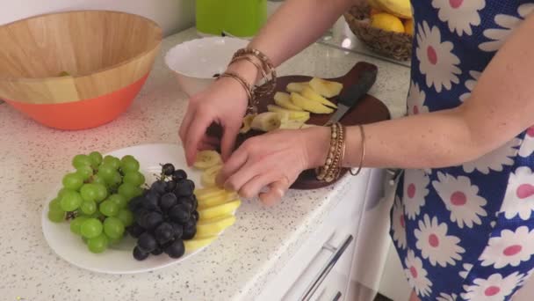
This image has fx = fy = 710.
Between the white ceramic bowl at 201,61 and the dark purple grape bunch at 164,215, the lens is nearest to the dark purple grape bunch.
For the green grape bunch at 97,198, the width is 5 inches.
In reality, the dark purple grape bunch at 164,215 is 4 inches wide.
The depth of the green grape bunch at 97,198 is 37 inches.
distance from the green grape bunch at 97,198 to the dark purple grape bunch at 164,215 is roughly 4 inches
